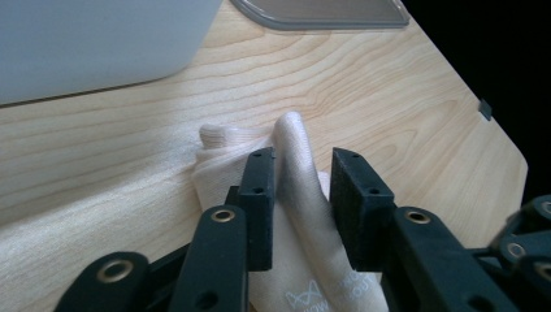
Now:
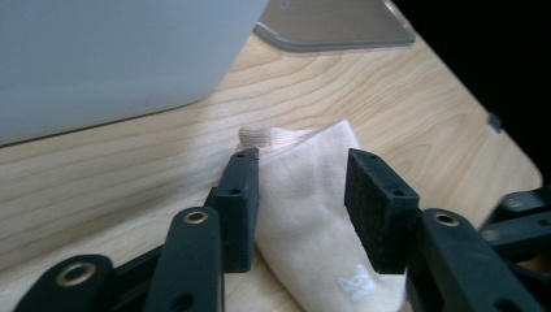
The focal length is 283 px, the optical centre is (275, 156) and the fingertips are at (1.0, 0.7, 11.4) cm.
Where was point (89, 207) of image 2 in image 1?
[43, 182]
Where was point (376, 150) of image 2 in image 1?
[360, 132]
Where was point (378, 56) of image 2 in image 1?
[369, 38]
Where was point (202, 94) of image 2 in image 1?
[172, 68]
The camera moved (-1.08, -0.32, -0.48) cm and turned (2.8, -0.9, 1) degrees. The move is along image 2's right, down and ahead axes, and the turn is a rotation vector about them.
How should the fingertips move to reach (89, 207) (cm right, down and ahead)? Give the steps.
Same point in image 1: (43, 182)
Lens distortion: small
Without the rotation = (43, 182) rotated by (-2.8, 0.9, -1) degrees = (50, 200)
Disparity in x = 50 - 89 = -39 px
Pixels from centre = 50 - 275 = -225 px
Depth = (focal length × move right - pixels from centre × move ahead) / disparity = (283 × (-1.08) - (-225) × (-0.48)) / (-39) = (-305.64 - 108) / (-39) = -413.64 / (-39) = 10.6 cm
Right of the camera = (x - centre x) × depth / focal length = (89 - 275) × 10.6 / 283 = -7.0 cm
Down from the camera = (y - centre y) × depth / focal length = (207 - 156) × 10.6 / 283 = 1.9 cm
Offset = (right, down, depth) - fingertips = (-7.0, 1.9, 10.6) - (1.0, 0.7, 11.4) = (-8.0, 1.2, -0.8) cm
If I closed now, would that point be between the fingertips? no
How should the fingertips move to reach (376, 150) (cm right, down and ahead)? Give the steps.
Same point in image 1: (360, 132)
Lens distortion: small
Without the rotation = (360, 132) rotated by (-2.8, 0.9, -1) degrees = (364, 144)
Disparity in x = 364 - 376 = -12 px
Pixels from centre = 364 - 275 = 89 px
Depth = (focal length × move right - pixels from centre × move ahead) / disparity = (283 × (-1.08) - 89 × (-0.48)) / (-12) = (-305.64 - (-42.72)) / (-12) = -262.92 / (-12) = 21.9 cm
Right of the camera = (x - centre x) × depth / focal length = (376 - 275) × 21.9 / 283 = 7.8 cm
Down from the camera = (y - centre y) × depth / focal length = (150 - 156) × 21.9 / 283 = -0.5 cm
Offset = (right, down, depth) - fingertips = (7.8, -0.5, 21.9) - (1.0, 0.7, 11.4) = (6.8, -1.2, 10.5) cm
If I closed now, would that point be between the fingertips? no
